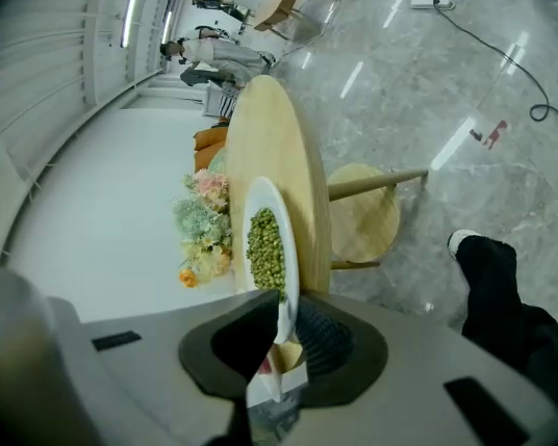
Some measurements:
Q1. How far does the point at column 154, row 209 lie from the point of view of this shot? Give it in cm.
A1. Around 106.8 centimetres.

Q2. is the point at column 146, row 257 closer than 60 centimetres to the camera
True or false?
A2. False.

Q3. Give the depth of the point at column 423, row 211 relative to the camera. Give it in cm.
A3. 51.0 centimetres from the camera.

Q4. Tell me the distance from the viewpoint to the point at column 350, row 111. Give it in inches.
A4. Around 29.9 inches.

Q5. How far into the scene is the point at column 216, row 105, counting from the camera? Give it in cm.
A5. Roughly 213.1 centimetres.

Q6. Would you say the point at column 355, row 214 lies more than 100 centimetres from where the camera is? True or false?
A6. False.

